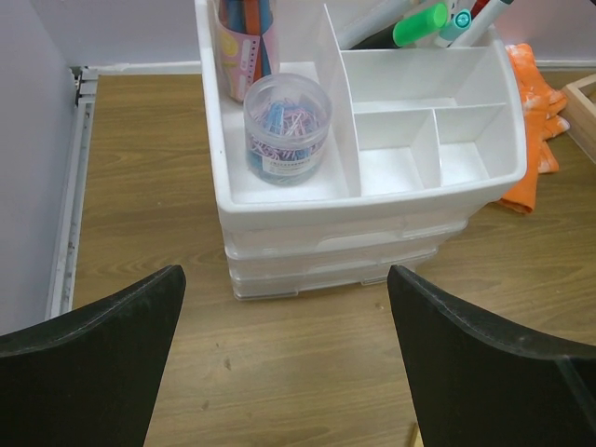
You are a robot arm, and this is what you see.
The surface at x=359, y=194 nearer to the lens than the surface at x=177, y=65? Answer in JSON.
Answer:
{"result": true}
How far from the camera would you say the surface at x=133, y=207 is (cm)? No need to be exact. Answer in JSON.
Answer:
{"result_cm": 48}
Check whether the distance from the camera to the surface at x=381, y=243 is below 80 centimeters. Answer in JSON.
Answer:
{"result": true}
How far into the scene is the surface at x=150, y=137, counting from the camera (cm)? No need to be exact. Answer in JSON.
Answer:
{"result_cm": 52}
